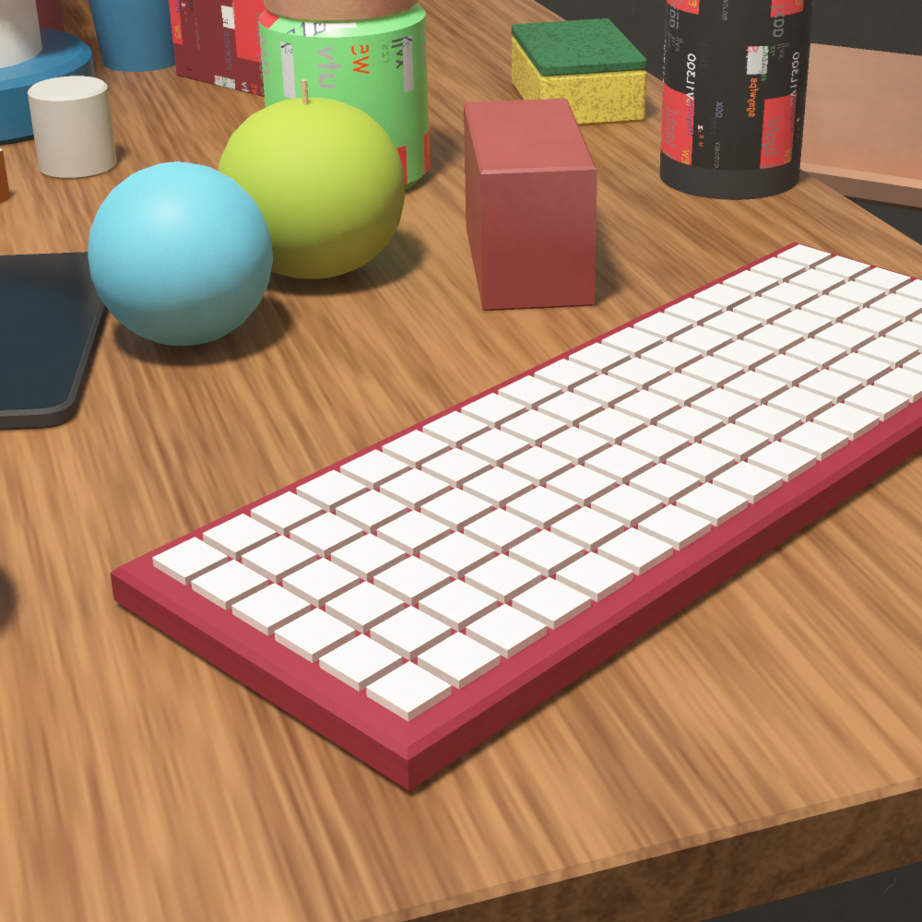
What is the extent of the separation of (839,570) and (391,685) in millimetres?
158

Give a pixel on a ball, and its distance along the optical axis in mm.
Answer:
(180, 254), 630 mm

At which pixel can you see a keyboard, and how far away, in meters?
(550, 512), 0.523 meters

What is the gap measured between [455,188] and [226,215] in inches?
8.50

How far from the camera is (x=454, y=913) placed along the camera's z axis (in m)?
0.40

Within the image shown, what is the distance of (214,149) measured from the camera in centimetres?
89.3

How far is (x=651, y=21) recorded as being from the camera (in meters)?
3.85

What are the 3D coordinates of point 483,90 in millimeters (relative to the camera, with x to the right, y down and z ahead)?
(13, -216, 978)

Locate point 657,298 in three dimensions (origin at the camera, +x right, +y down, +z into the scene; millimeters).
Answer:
(83, -69, 709)

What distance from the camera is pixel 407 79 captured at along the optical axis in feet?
2.62

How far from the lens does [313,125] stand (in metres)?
0.69

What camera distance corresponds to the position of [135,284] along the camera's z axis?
0.64 meters

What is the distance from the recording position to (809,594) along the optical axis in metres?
0.51

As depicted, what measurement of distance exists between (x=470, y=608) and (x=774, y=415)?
0.513 feet

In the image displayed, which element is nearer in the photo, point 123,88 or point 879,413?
point 879,413

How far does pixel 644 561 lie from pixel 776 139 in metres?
0.37

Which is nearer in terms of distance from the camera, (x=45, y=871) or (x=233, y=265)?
(x=45, y=871)

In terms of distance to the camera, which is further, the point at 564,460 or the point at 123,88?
the point at 123,88

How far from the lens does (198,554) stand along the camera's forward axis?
1.658 feet
